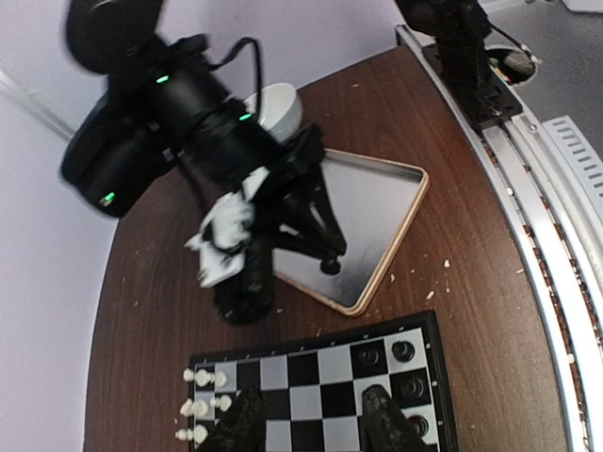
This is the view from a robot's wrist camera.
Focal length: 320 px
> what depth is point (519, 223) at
roughly 25.1 cm
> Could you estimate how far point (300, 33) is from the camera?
roughly 49.4 cm
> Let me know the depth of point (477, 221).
roughly 27.5 cm
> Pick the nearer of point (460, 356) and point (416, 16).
point (460, 356)
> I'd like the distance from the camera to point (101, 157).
roughly 17.9 cm
